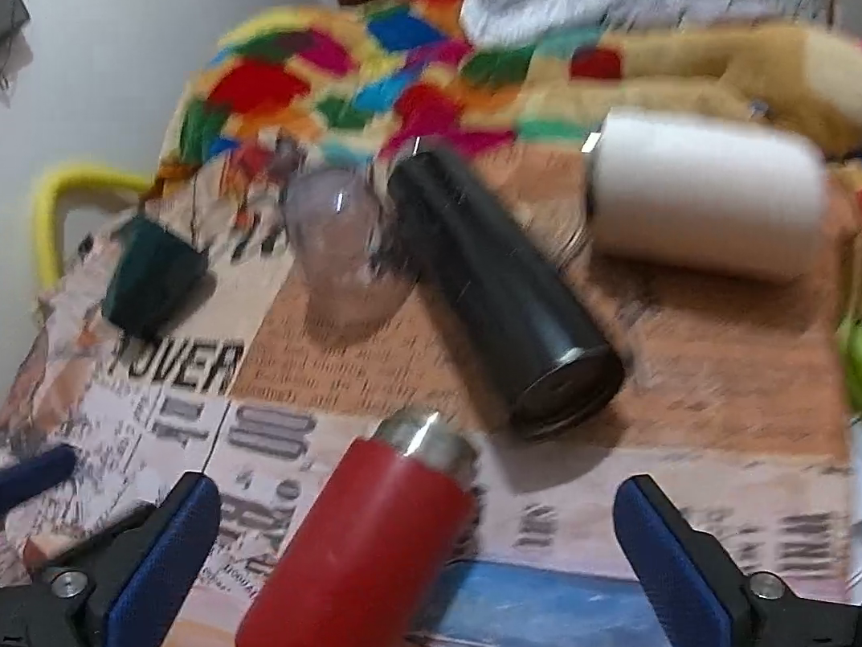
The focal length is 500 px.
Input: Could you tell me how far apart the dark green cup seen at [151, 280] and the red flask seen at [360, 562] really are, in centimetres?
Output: roughly 28.6 cm
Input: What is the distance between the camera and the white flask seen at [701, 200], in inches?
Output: roughly 8.5 in
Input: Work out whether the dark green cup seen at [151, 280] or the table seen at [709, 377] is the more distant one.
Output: the dark green cup
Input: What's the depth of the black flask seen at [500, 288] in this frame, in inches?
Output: roughly 8.7 in
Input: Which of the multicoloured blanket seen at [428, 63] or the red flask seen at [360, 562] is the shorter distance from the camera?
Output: the red flask
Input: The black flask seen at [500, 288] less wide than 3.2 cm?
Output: no
